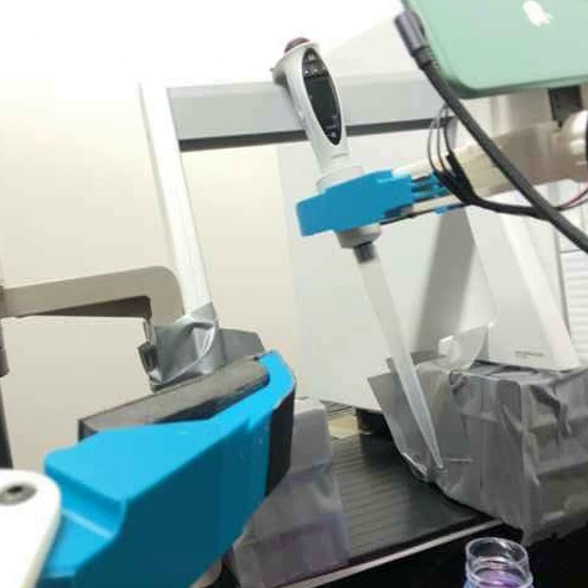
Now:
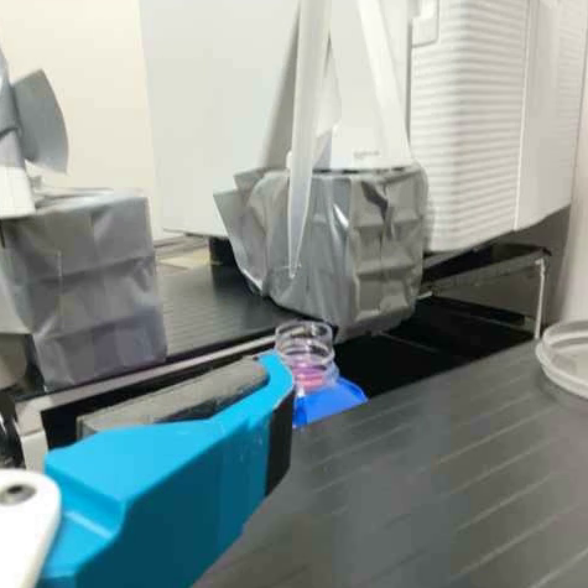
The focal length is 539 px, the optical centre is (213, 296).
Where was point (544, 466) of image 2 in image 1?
out of view
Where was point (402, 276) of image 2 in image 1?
[585, 473]
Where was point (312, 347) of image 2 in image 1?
[506, 566]
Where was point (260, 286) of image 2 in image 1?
[424, 472]
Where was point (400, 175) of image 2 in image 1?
[568, 375]
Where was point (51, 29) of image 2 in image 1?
[196, 213]
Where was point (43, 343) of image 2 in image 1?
[241, 549]
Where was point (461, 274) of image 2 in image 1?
out of view
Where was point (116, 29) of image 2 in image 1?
[250, 206]
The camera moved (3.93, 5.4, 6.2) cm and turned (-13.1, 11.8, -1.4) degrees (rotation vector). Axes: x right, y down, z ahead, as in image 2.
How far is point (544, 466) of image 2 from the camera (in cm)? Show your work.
Same point in image 1: out of view, so can't triangulate
Estimated depth: about 23.1 cm
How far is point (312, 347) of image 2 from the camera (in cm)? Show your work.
Same point in image 1: (506, 566)
Lens distortion: small
With the camera's turn undone = (506, 566) rotated by (13.1, -11.8, 1.4) degrees = (354, 415)
Parallax in y = 415 - 347 = 68 px
Pixels from centre = 415 - 296 = 119 px
Depth = (focal length * move down - pixels from centre * move ahead) / parallax = (539 * 5.4 - 119 * 6.2) / 68 = (2910.6 - 737.8) / 68 = 2172.8 / 68 = 32.0 cm
